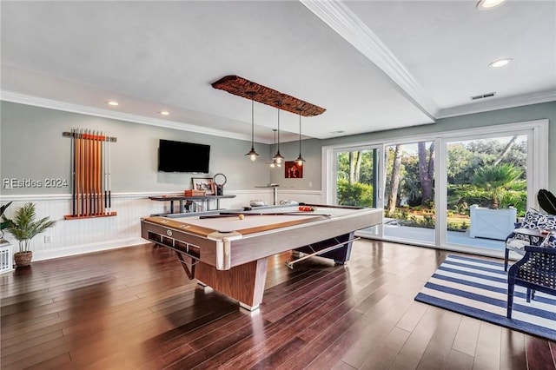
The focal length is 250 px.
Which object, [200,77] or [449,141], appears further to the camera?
[449,141]

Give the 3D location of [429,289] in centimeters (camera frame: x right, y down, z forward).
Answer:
(172, 119, 289)

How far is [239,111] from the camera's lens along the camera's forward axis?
4000mm

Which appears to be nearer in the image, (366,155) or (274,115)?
(274,115)

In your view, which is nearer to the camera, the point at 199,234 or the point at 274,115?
the point at 199,234

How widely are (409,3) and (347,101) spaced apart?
1.74m

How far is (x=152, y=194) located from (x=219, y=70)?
341 cm

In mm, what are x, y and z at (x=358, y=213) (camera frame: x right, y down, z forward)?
(1087, 382, 3439)

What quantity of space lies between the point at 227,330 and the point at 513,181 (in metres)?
4.72

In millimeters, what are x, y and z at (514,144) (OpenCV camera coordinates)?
(3731, -637, 4008)

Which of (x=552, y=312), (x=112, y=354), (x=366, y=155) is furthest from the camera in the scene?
(x=366, y=155)

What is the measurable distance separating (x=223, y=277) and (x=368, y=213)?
217cm

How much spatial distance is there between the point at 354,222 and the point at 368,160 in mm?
2842

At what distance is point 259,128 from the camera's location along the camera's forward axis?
19.6 feet

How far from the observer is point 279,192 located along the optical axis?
7.26 m

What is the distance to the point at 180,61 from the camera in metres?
2.41

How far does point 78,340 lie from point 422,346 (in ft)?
8.56

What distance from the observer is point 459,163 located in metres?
4.54

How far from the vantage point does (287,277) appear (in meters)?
3.27

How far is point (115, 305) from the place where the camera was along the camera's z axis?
251cm

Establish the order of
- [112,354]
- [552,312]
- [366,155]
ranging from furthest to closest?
[366,155], [552,312], [112,354]

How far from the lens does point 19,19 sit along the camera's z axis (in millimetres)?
1829

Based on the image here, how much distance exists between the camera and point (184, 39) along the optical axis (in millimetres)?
2057
